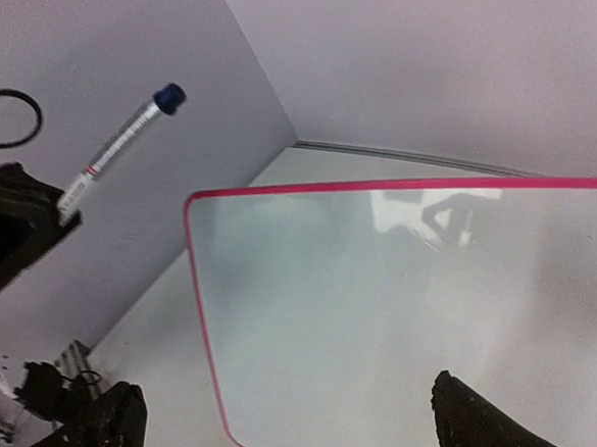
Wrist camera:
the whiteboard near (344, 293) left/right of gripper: right
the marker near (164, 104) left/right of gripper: left
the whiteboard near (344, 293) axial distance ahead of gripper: 13.4 cm
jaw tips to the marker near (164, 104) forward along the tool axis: 6.1 cm
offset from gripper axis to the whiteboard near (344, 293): right 3.9 cm, down 6.1 cm
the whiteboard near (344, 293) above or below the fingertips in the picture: above
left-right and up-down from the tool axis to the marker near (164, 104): left 4.5 cm, up 7.6 cm
